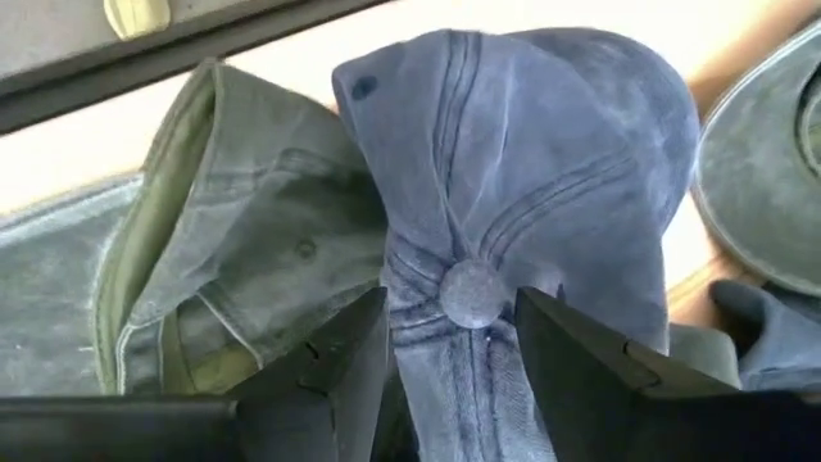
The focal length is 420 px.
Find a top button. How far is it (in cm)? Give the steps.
Pixel: (472, 294)
Opposite edges: (449, 270), (496, 317)
Size in the image = sqrt((496 - 449)**2 + (317 - 270)**2) = 66 px
Real size ~ 1.9 cm
Distance from the camera = focal length * real size / size in the image = 420 * 1.9 / 66 = 12.1 cm
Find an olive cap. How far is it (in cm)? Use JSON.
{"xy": [231, 257], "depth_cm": 16.6}
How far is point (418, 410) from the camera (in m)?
0.127
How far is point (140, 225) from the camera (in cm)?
13.6
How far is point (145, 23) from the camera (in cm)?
18.0
